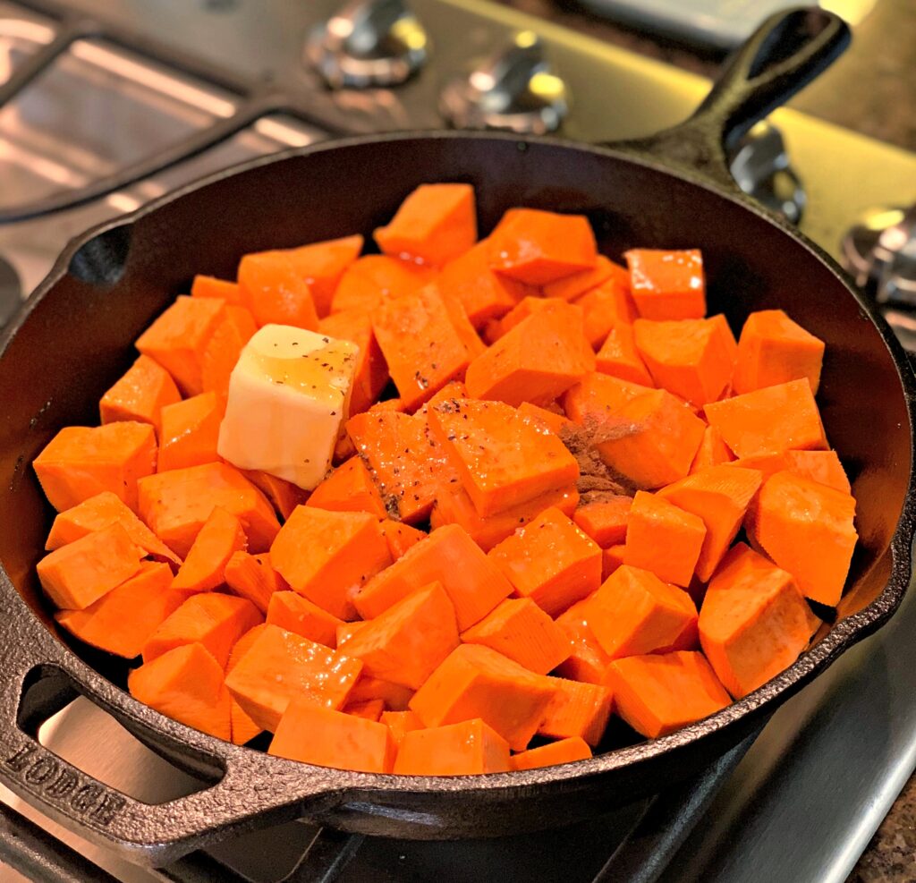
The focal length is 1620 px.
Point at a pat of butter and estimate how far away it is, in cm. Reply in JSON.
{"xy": [288, 404], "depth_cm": 48.2}
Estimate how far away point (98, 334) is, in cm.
52.9
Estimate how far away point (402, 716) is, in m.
0.450
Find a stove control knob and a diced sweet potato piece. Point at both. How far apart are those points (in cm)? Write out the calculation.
Stove control knob: pixel (508, 91), depth ≈ 66.9 cm
Diced sweet potato piece: pixel (443, 567), depth ≈ 46.1 cm
Offset across the image ≈ 18.2 cm
Depth offset = 66.9 - 46.1 = 20.8 cm
Distance = √(offset across the image² + depth offset²) = √(18.2² + 20.8²) = 27.6 cm
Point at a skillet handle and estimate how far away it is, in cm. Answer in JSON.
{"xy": [750, 90], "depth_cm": 55.5}
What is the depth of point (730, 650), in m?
0.452
